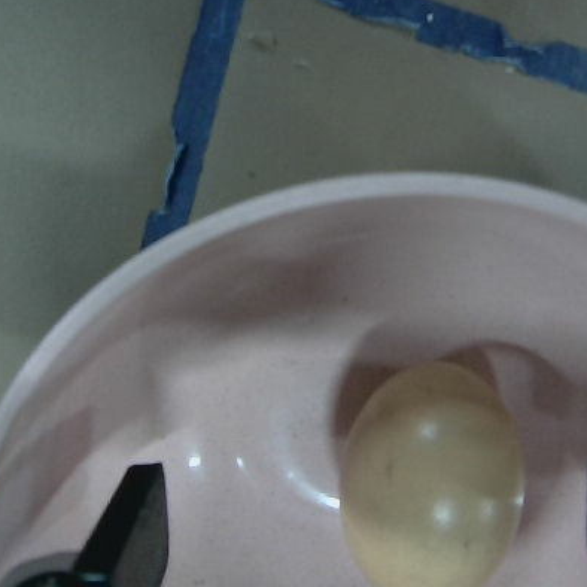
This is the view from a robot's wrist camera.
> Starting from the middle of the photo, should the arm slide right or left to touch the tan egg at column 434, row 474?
Right
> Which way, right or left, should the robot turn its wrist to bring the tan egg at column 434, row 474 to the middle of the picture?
Right
